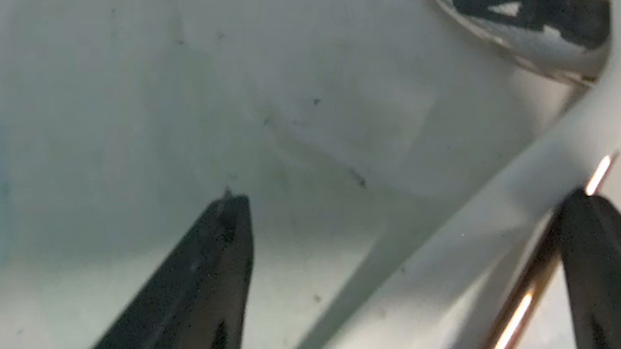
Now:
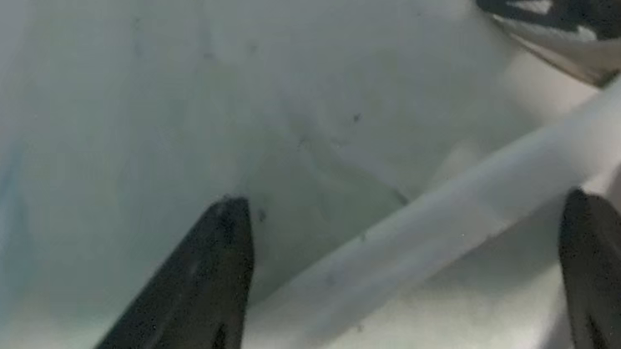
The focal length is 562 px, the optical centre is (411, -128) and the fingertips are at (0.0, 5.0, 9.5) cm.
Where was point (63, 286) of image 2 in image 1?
[42, 256]
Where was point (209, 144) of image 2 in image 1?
[180, 126]
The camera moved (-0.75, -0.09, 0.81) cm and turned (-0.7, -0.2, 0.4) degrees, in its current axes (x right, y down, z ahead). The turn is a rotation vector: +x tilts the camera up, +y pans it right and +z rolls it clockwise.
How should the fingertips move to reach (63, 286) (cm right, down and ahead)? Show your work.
Match in image 1: (42, 256)
Lens distortion: small
Without the rotation = (42, 256) rotated by (0.7, 0.2, -0.4) degrees = (50, 248)
Disparity in y = 248 − 286 = -38 px
Pixels from centre = 248 − (-128) = 376 px
Depth = (focal length × move down − pixels from centre × move ahead) ÷ disparity = (562 × (-0.09) − 376 × 0.81) ÷ (-38) = (-50.58 − 304.56) ÷ (-38) = -355.14 ÷ (-38) = 9.3 cm
Right of the camera ≈ -5.8 cm
Down from the camera ≈ 6.5 cm
Offset = (right, down, depth) − fingertips = (-5.8, 6.5, 9.3) − (0.0, 5.0, 9.5) = (-5.8, 1.5, -0.2) cm
Between the fingers? no
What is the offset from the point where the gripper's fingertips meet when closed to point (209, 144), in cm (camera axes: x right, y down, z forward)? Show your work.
Match in image 1: (180, 126)
Lens distortion: small
Without the rotation = (180, 126) rotated by (0.7, 0.2, -0.4) degrees = (185, 119)
Disparity in y = 119 − 144 = -25 px
Pixels from centre = 119 − (-128) = 247 px
Depth = (focal length × move down − pixels from centre × move ahead) ÷ disparity = (562 × (-0.09) − 247 × 0.81) ÷ (-25) = (-50.58 − 200.07) ÷ (-25) = -250.65 ÷ (-25) = 10.0 cm
Right of the camera ≈ -3.6 cm
Down from the camera ≈ 4.5 cm
Offset = (right, down, depth) − fingertips = (-3.6, 4.5, 10.0) − (0.0, 5.0, 9.5) = (-3.6, -0.5, 0.5) cm
Between the fingers? maybe
